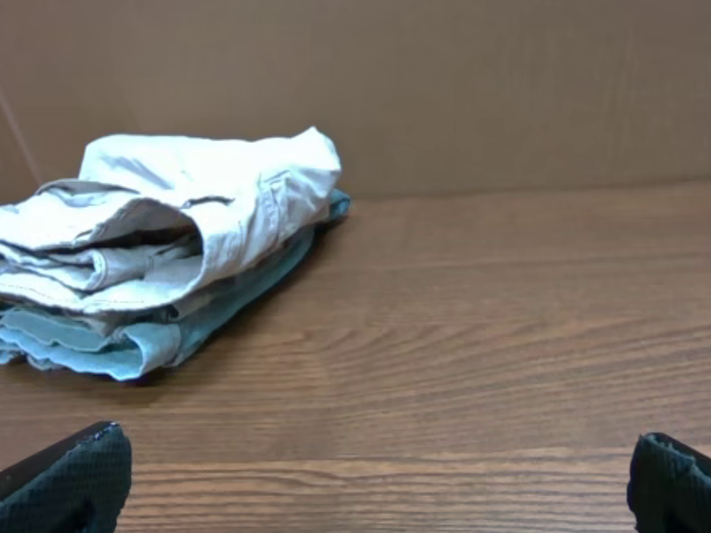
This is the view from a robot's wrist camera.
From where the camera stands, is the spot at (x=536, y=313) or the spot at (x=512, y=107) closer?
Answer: spot at (x=536, y=313)
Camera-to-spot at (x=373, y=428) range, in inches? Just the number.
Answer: 12.6
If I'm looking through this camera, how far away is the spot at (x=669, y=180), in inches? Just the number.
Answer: 23.2
